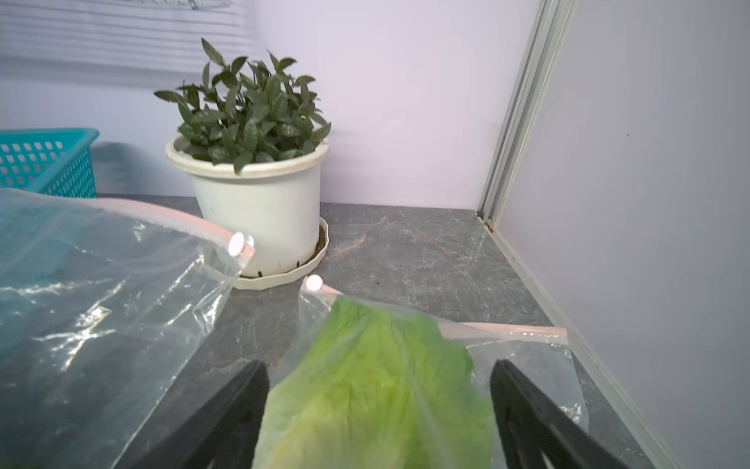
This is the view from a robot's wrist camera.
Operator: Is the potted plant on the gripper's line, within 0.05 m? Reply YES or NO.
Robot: NO
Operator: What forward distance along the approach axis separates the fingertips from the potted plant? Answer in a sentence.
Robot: Along the tool axis, the potted plant sits beyond the tool tip by 0.187 m.
